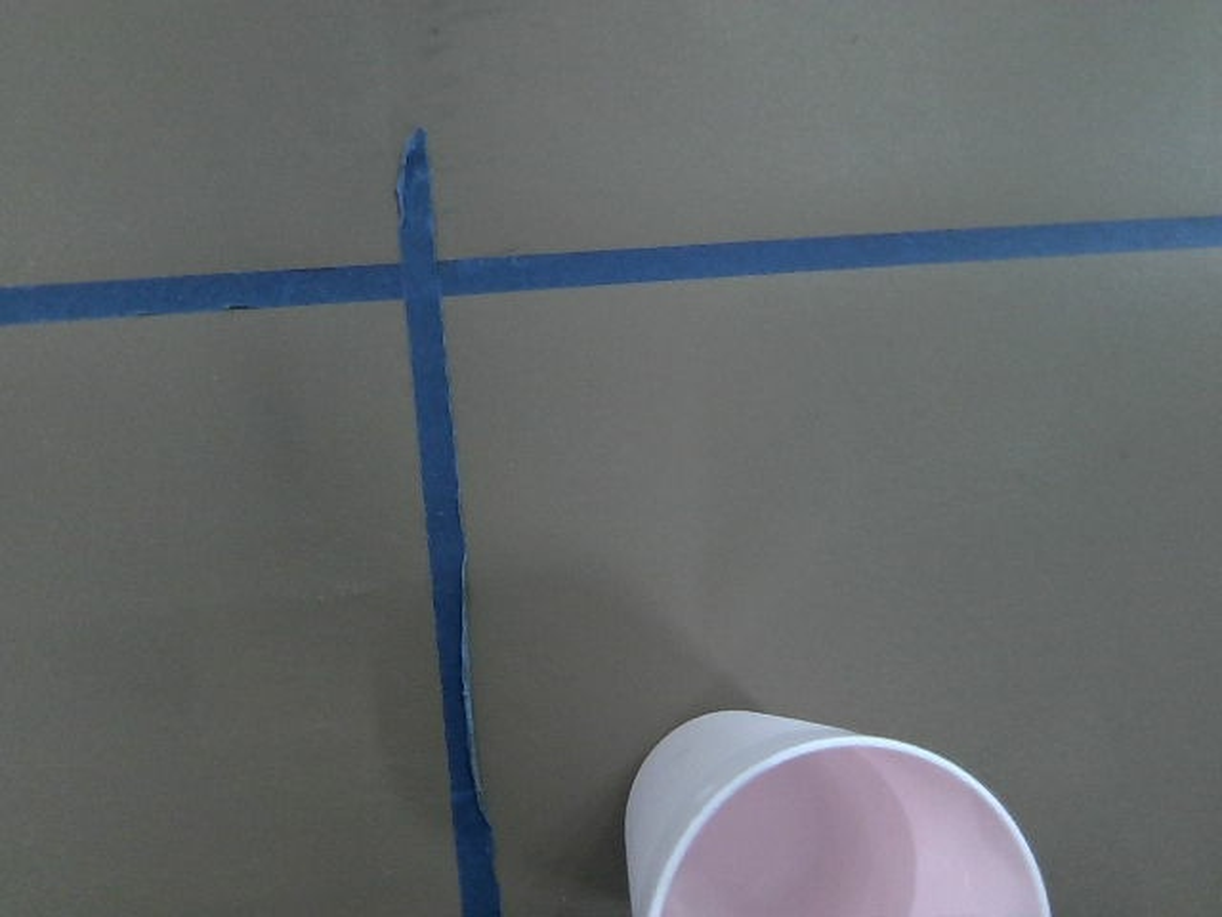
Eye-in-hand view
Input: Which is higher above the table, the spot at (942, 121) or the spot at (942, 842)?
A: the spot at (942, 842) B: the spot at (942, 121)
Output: A
